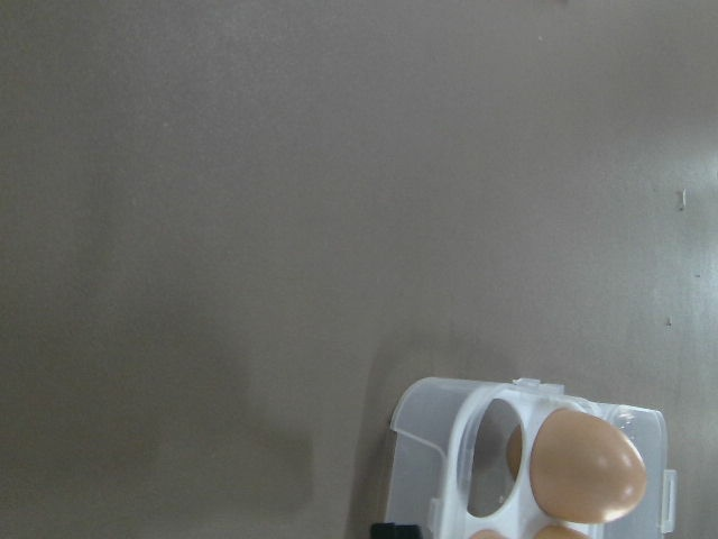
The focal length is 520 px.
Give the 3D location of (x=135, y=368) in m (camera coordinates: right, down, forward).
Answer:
(-0.060, 0.026, 0.139)

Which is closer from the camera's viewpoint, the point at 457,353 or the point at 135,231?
the point at 135,231

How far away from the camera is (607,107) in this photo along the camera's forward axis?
1.089 feet

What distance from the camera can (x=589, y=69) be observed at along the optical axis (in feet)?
1.041

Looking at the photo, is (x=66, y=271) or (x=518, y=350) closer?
(x=66, y=271)

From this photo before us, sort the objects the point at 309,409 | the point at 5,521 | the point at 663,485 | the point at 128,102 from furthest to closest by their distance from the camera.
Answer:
the point at 663,485
the point at 309,409
the point at 128,102
the point at 5,521

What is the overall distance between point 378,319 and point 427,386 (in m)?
0.033

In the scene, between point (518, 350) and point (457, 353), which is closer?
point (457, 353)

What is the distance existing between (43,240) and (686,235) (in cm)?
45.1

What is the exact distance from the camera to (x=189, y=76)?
15.2 centimetres

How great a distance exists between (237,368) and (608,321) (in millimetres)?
253

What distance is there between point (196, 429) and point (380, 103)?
0.439 ft

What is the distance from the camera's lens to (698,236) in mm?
441

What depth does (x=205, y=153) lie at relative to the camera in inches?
6.08

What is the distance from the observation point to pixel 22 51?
0.125 meters

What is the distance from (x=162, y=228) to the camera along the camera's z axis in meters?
0.145

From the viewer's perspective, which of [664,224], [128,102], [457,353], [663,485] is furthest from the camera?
[664,224]

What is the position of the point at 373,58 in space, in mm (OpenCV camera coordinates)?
(5, -82, 200)

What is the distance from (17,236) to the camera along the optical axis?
12.3cm

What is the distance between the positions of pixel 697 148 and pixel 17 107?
1.622 ft

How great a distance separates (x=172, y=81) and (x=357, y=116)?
0.070m

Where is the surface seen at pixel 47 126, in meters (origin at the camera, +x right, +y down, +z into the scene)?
(-0.077, -0.036, 0.128)

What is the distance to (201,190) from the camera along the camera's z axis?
0.153 meters
